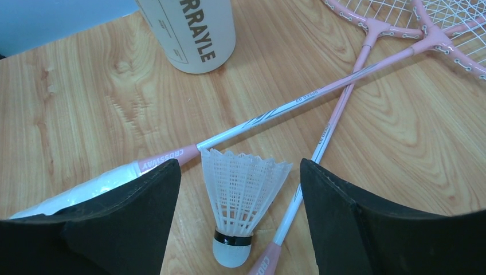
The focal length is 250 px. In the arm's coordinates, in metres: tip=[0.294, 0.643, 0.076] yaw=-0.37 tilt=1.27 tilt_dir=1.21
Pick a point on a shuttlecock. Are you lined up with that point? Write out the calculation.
Shuttlecock: at (243, 177)
Spot straight below the gripper: (234, 175)
Offset right in the picture ~ 0.006 m
Offset up in the picture ~ -0.002 m
Picture right, in the arm's axes = (cos(yaw), sin(yaw)) = (cos(-0.37), sin(-0.37)) = (0.932, -0.362)
Picture up, in the arm's axes = (-sin(yaw), cos(yaw)) = (0.362, 0.932)
Move = offset right * picture right + offset up * picture up = 0.006 * (0.932, -0.362) + (-0.002) * (0.362, 0.932) = (0.005, -0.004) m
New position = tip + move = (0.294, 0.643) + (0.005, -0.004) = (0.299, 0.639) m
Distance to move = sqrt(0.005**2 + (-0.004)**2) = 0.006 m
Lined up (within 0.02 m)? 0.006 < 0.02, so yes
